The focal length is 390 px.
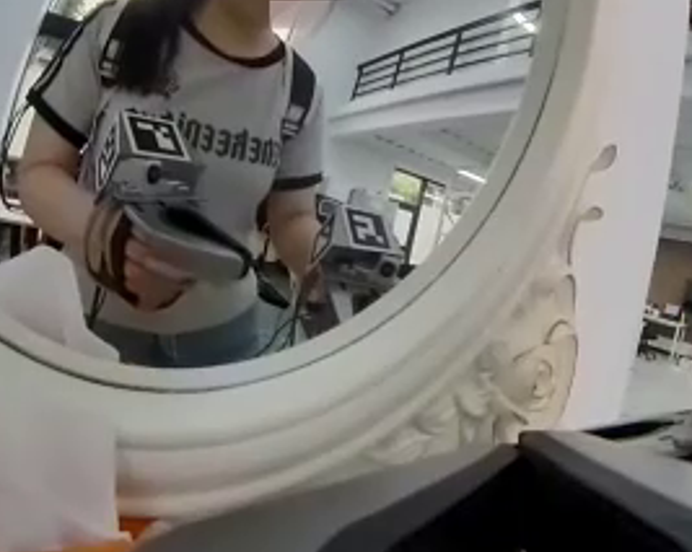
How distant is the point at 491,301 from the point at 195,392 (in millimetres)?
187

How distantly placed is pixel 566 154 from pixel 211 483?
12.24 inches

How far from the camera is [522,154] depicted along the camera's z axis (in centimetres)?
26.8

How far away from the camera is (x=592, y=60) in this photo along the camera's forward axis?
243 mm

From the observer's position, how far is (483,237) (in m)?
0.255

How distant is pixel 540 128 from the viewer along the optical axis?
10.40 inches

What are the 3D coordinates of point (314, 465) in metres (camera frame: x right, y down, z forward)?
(-0.023, 0.112, 0.231)

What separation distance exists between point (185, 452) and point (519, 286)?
0.238 metres

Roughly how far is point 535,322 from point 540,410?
0.100m

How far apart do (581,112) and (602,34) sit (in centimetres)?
7.7

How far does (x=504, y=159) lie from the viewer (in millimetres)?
275

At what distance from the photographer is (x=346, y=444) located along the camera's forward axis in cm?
23.9

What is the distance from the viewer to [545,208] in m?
0.257

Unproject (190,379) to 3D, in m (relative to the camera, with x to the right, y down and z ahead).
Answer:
(-0.076, 0.049, 0.195)

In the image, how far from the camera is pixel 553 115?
0.851 feet

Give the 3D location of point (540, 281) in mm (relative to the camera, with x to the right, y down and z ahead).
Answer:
(155, 6, 288)

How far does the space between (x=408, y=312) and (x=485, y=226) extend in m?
0.084

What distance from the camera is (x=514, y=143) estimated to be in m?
0.275
